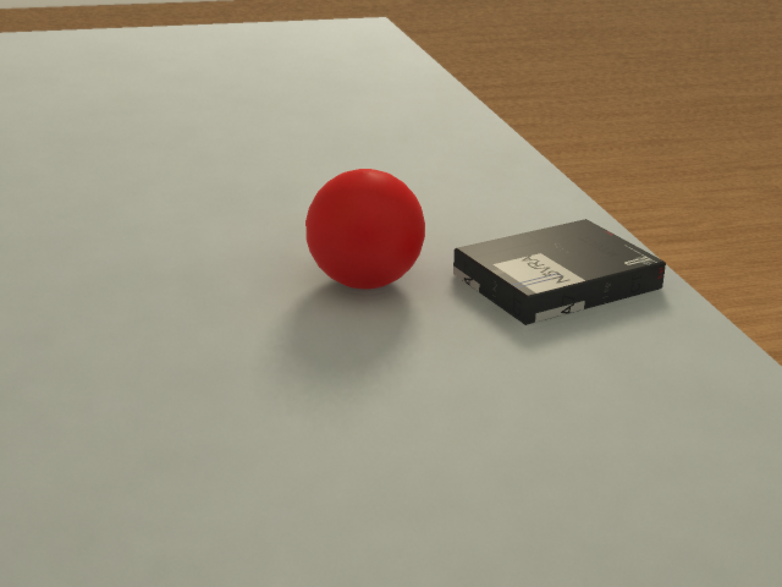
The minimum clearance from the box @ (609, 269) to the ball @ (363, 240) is 18mm.
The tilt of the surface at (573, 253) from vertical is 90°.
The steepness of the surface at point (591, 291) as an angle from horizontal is 90°.
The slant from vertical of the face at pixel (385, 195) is 54°.
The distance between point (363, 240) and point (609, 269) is 118mm.
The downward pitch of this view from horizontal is 26°.
